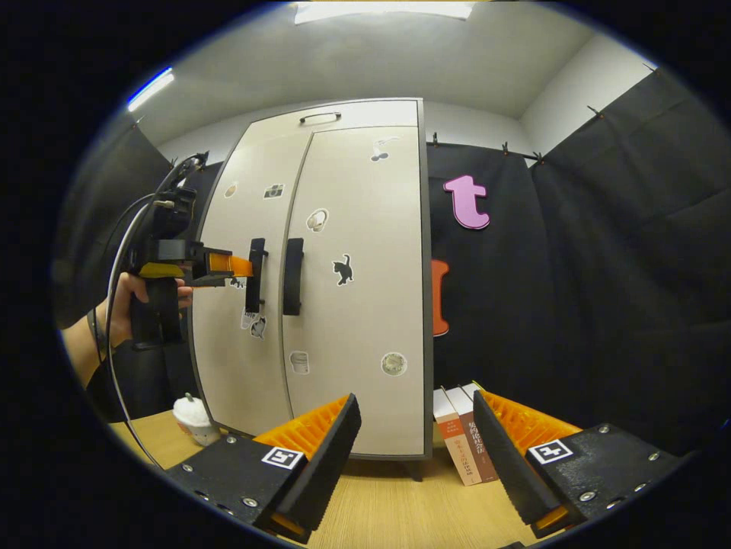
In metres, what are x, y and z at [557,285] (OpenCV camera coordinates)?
(0.720, 0.044, 0.712)

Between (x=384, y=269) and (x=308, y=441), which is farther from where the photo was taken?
(x=384, y=269)

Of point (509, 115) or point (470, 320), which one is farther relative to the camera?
point (509, 115)

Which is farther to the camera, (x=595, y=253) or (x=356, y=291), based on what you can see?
(x=595, y=253)

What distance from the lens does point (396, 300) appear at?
41.6 centimetres

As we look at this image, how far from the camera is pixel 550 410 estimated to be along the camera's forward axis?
1.974 feet

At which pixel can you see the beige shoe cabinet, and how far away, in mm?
[364, 305], 424 mm

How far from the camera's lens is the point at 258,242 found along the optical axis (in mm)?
444

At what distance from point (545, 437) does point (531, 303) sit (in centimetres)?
86.8

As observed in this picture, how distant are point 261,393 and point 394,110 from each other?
82.7 centimetres

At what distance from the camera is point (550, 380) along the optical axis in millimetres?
653

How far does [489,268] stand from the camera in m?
0.815

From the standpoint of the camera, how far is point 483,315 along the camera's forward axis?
789 mm

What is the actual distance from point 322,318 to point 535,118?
214.6 centimetres

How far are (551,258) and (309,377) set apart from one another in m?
0.944

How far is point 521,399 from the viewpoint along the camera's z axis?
67.3 cm

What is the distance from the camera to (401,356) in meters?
0.398

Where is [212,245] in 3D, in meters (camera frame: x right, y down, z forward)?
(-0.371, -0.078, 0.500)

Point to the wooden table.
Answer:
(379, 503)
